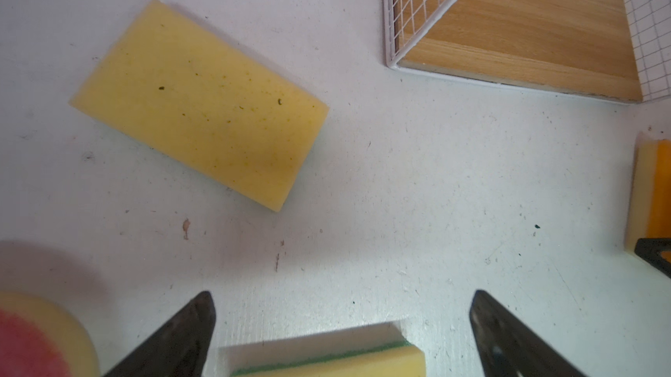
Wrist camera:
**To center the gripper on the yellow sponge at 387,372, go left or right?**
right

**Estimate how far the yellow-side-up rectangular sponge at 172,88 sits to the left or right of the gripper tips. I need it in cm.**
9.2 to the left

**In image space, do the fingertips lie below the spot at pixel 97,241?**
Yes.

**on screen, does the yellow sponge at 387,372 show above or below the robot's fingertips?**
Below.

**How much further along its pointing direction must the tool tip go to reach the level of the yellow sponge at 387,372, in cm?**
2.0

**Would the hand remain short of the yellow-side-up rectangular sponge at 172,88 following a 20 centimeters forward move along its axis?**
No.

